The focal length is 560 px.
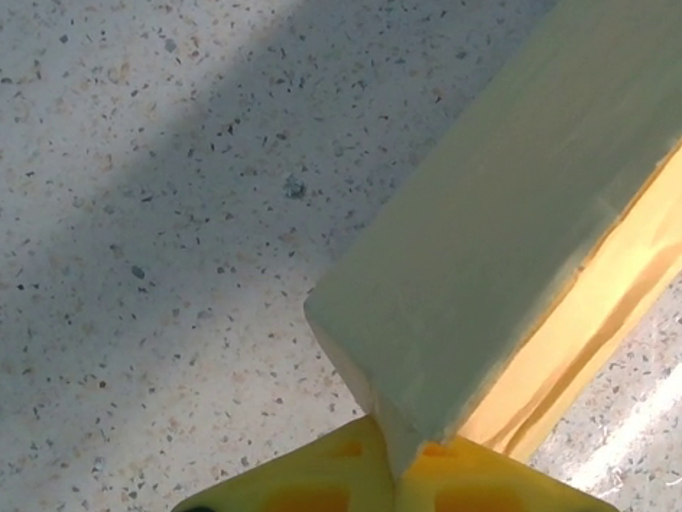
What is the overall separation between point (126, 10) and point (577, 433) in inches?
9.08

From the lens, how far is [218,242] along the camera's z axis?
0.21 metres

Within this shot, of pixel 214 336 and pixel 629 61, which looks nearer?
pixel 629 61

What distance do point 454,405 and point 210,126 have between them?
163 mm

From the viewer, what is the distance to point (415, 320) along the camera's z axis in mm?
89

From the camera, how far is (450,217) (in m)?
0.09

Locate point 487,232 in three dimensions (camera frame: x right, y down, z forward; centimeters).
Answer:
(2.4, -0.4, 8.9)

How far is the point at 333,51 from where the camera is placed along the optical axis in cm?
21.3

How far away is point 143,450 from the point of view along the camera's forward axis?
206 mm

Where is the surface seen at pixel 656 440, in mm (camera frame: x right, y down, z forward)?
(118, 69, 201)

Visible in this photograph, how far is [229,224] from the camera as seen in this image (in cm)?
21.0

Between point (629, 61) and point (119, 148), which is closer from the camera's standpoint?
point (629, 61)

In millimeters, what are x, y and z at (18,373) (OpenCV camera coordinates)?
(-114, 42, 208)

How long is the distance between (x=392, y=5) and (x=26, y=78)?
0.457 feet

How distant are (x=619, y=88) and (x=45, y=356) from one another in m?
0.20

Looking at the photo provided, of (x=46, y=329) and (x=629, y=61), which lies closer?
(x=629, y=61)

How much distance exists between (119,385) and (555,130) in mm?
176

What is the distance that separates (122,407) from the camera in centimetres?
20.7

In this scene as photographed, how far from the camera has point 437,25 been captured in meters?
0.21

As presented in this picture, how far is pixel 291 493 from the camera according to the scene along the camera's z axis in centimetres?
7.1

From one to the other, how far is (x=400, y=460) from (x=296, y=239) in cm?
14.1
